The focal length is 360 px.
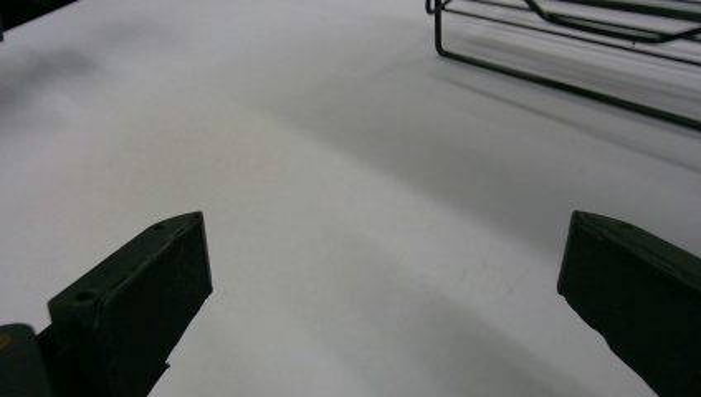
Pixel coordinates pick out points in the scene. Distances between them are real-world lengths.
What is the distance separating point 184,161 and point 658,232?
0.825 feet

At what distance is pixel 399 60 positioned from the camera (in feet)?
0.858

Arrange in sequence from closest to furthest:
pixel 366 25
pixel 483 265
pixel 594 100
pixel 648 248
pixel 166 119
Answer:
pixel 648 248
pixel 483 265
pixel 594 100
pixel 166 119
pixel 366 25

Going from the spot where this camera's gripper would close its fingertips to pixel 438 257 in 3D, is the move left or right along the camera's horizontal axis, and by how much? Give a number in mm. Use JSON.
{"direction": "right", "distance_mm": 30}

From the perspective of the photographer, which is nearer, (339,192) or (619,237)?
(619,237)

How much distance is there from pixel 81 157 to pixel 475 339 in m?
0.278

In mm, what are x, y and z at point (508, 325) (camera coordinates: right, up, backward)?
(60, -48, -135)

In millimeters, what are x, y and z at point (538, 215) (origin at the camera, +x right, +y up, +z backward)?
(85, -8, -162)

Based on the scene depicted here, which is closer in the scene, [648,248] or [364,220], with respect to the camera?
[648,248]

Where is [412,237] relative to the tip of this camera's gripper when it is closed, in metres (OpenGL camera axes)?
(0.020, -0.012, -0.054)

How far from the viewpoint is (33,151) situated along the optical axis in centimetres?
26.9

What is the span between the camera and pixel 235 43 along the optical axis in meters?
0.325

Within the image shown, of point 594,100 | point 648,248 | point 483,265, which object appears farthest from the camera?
point 594,100

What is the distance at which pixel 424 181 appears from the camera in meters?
0.187

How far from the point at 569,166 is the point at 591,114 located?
0.043 meters

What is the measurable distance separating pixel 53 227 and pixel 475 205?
0.788 feet

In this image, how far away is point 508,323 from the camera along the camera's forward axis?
0.136 m

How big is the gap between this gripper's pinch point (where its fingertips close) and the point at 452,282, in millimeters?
58

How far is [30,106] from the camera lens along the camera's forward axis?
0.317 m

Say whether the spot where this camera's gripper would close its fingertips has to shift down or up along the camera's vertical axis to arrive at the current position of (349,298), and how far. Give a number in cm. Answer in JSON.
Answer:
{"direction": "down", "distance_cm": 3.6}

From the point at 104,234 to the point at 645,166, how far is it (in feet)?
0.929

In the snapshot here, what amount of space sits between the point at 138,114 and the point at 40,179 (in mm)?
77

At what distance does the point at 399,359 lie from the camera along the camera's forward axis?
0.134 m

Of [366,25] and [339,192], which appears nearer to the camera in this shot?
[339,192]

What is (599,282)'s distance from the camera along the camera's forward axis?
76mm

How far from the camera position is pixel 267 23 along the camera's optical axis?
0.341m

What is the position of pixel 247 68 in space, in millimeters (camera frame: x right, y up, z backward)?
(-84, 106, -292)
